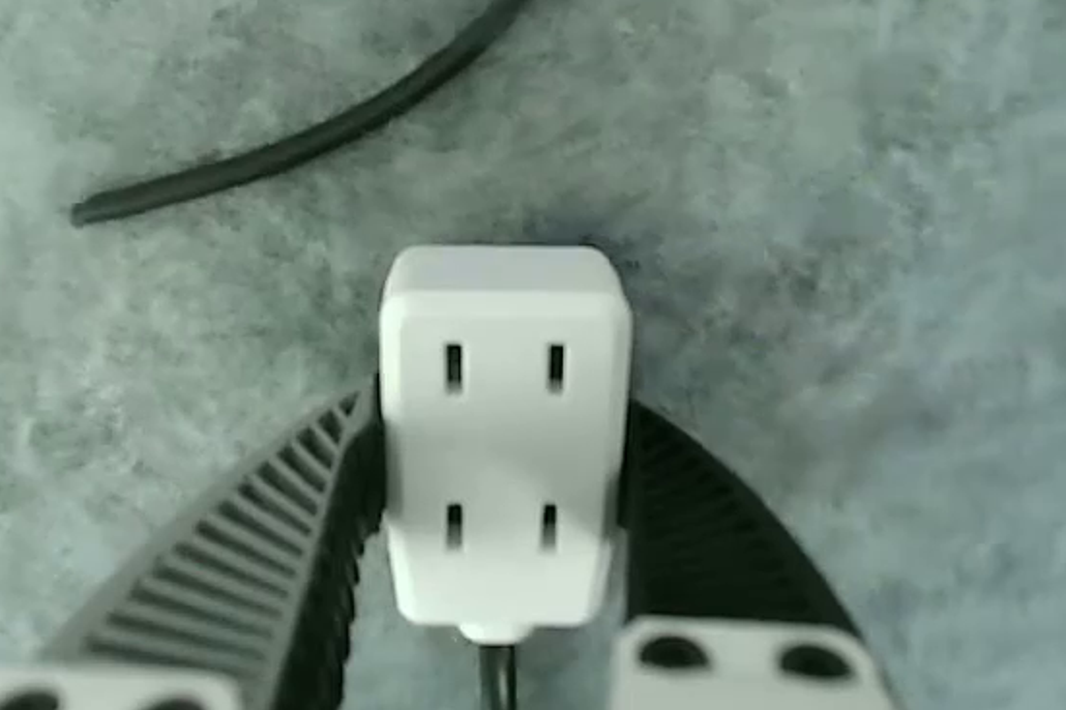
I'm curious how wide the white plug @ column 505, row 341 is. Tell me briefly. roughly 2.9 centimetres
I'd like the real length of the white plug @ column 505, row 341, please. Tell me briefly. close to 5.4 centimetres
